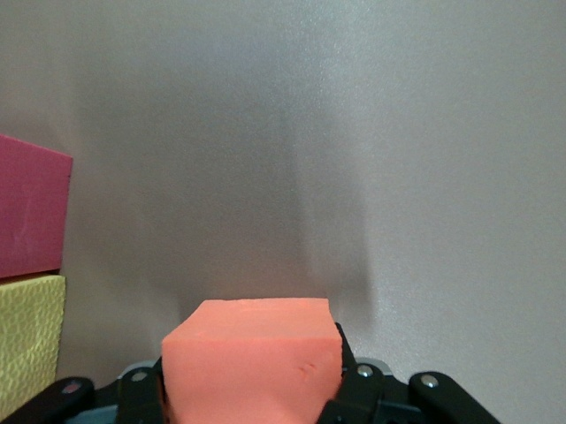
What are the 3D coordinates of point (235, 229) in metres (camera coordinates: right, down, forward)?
(-0.025, 0.008, 0.176)

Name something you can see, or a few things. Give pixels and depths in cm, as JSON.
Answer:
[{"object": "orange block", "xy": [252, 358], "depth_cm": 10.9}]

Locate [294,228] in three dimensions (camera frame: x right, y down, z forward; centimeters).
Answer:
(0.5, 0.8, 17.4)

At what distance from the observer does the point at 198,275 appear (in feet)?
0.577

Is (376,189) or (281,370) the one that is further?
(376,189)

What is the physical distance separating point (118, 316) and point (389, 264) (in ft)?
0.467

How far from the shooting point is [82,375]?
177 mm

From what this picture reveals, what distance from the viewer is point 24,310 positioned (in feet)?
0.504

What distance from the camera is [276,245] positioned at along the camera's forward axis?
175mm

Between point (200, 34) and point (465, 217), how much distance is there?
0.168 m

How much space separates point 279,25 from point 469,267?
0.519 ft

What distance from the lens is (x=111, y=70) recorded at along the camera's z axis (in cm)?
18.3

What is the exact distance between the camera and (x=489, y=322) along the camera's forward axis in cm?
16.8

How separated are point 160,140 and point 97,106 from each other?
0.131 ft

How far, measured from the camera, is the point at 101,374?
17.7cm

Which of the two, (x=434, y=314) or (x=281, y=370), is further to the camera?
(x=434, y=314)

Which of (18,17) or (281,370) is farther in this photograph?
(18,17)

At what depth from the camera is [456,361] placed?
0.551 feet
